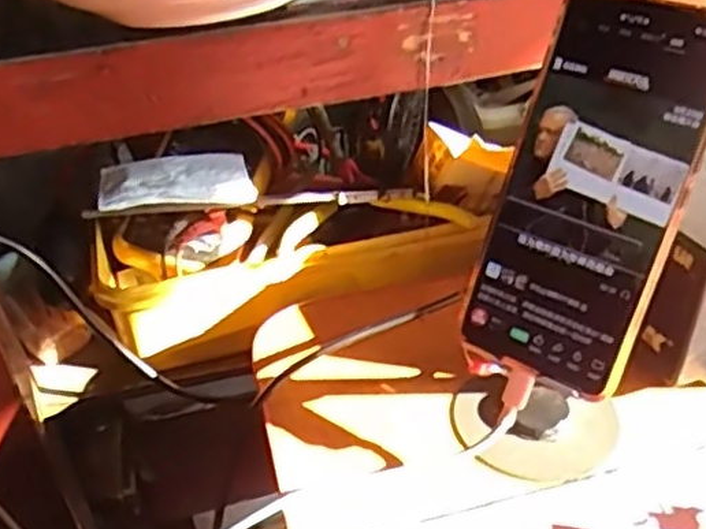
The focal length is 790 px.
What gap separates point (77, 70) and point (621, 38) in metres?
0.253

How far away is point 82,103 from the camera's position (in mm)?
393

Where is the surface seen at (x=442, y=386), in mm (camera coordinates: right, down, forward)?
(49, 67, 434)

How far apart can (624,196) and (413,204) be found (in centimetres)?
23.7

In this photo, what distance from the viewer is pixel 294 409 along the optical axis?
426 millimetres

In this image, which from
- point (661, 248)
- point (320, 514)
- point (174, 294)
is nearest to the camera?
point (661, 248)

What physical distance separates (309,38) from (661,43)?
0.173 m

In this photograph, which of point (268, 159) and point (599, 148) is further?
point (268, 159)

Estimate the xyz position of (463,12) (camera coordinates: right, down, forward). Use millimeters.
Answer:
(59, -135, 426)

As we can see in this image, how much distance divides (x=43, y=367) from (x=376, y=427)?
26.3cm

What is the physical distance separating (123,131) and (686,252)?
0.949ft

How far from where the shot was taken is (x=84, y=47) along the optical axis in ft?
1.273

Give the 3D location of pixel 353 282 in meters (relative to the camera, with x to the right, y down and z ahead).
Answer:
(0.000, 0.012, 0.535)

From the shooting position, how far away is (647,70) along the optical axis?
327 millimetres

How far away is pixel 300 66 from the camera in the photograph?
0.415 metres

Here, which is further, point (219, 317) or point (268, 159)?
point (268, 159)

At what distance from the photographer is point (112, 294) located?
49.5 cm

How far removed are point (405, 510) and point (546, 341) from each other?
0.099m

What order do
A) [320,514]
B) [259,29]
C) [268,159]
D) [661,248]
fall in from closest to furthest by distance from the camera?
1. [661,248]
2. [320,514]
3. [259,29]
4. [268,159]

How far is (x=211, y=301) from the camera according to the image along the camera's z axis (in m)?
0.516

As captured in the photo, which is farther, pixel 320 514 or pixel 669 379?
pixel 669 379

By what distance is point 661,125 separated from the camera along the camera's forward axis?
323 mm

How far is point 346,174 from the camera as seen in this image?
0.637 m
